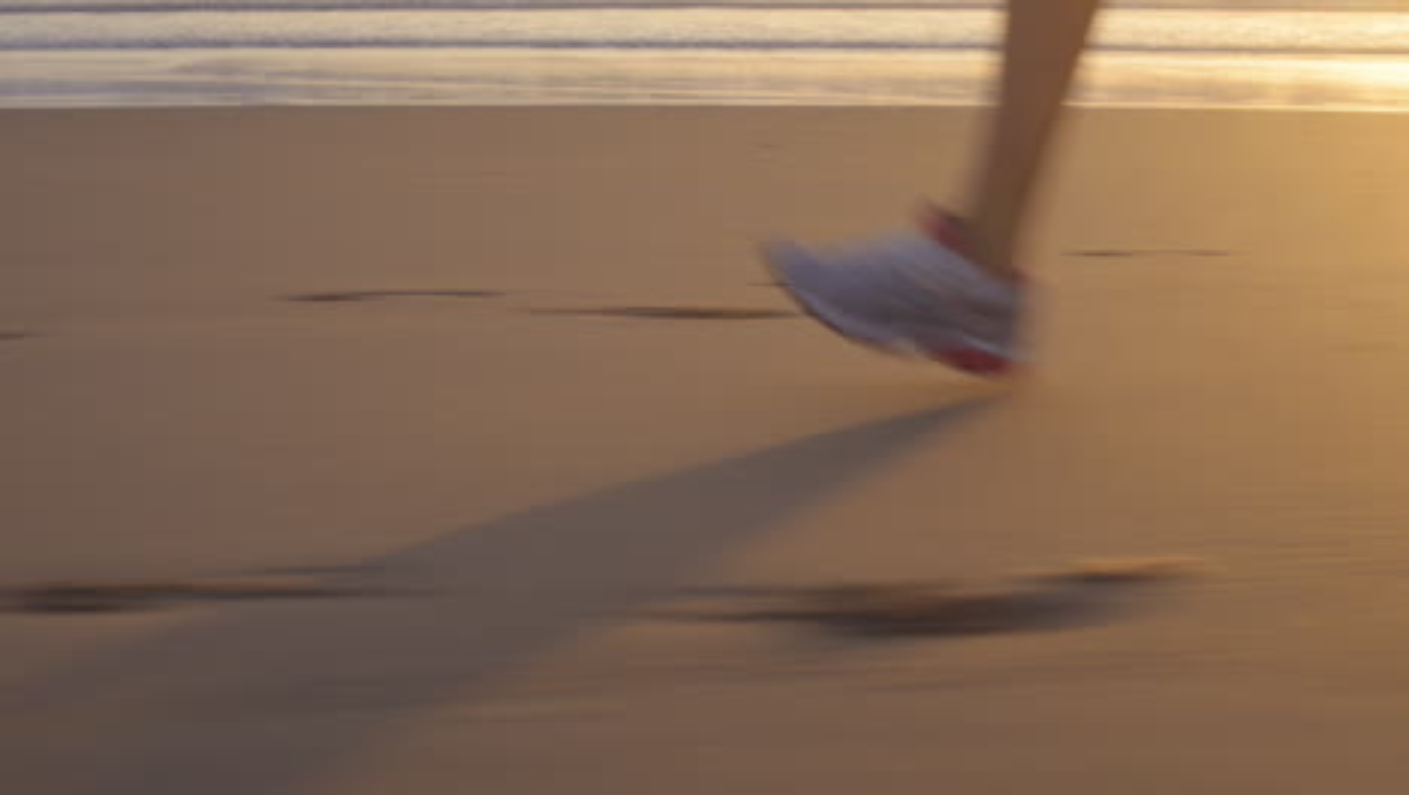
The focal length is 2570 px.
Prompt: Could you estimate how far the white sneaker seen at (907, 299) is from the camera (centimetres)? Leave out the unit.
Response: 261.3

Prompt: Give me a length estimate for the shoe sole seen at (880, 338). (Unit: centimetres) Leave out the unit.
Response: 26.3

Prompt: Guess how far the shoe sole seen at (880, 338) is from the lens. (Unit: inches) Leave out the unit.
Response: 103.3

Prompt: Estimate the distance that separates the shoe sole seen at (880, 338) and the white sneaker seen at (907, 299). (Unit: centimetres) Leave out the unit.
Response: 4.9

